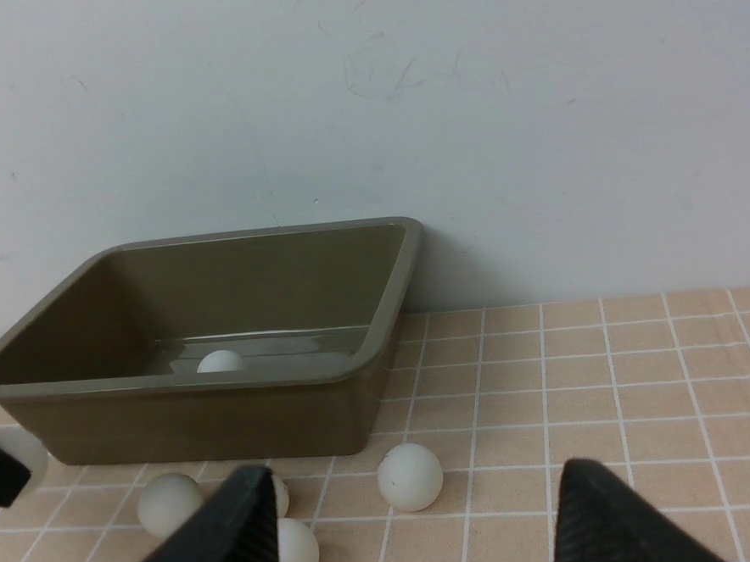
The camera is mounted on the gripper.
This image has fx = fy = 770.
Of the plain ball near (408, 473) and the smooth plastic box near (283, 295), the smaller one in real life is the plain ball.
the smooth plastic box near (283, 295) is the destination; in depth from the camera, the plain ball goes farther
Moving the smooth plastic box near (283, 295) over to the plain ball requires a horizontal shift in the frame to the right.
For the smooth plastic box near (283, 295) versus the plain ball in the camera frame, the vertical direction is up.
